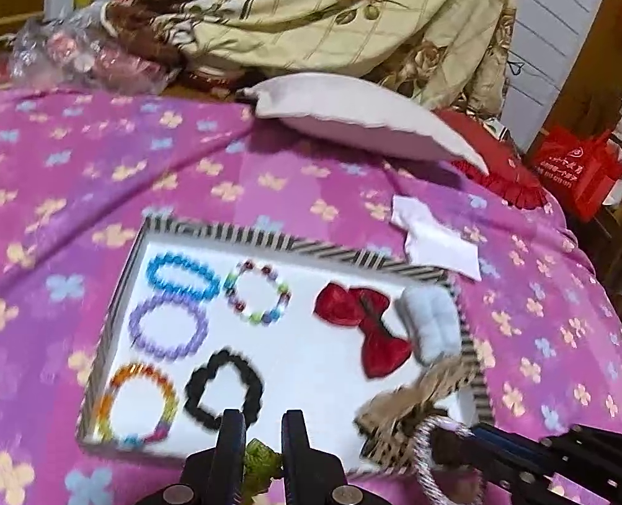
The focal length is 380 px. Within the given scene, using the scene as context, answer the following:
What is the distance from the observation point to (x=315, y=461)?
89 millimetres

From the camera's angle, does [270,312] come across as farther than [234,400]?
Yes

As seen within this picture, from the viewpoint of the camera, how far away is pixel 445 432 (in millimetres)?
201

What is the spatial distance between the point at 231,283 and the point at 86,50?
77.1 cm

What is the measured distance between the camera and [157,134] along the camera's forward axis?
55.8cm

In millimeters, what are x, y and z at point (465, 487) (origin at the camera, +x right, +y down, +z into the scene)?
(141, 193, 264)

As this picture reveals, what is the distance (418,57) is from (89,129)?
0.846 meters

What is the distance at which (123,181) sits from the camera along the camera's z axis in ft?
1.330

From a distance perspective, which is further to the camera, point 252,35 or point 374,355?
point 252,35

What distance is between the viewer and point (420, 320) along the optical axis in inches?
14.44

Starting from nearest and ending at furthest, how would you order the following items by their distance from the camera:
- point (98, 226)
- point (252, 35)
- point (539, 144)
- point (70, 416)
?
point (70, 416), point (98, 226), point (252, 35), point (539, 144)

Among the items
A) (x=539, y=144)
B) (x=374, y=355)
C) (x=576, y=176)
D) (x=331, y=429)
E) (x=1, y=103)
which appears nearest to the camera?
(x=331, y=429)

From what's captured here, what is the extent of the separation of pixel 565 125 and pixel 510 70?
32.2cm

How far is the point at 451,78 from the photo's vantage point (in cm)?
100.4

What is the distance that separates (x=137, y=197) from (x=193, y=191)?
0.235 ft

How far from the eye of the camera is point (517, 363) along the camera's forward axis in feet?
1.365

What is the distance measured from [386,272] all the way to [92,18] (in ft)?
2.928

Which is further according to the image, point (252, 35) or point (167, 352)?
point (252, 35)

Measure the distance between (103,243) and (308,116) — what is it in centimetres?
33.8

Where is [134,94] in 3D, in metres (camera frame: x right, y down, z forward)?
(-0.346, -0.344, 0.684)

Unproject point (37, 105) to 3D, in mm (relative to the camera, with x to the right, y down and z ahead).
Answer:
(-497, -312, 552)

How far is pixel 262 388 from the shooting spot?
286 mm

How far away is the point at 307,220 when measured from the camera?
484mm
